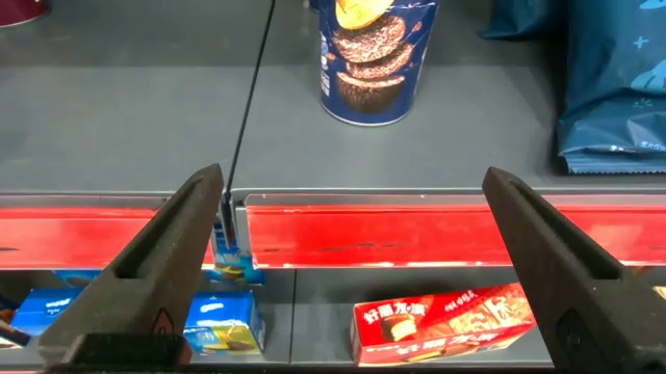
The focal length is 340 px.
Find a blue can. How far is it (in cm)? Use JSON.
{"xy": [376, 31], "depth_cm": 18.9}
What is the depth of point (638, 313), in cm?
6.7
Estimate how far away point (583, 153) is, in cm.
19.0
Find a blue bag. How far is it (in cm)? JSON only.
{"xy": [611, 130], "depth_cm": 18.4}
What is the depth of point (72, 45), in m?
0.299
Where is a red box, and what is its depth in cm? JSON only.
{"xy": [461, 322], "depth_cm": 44.2}
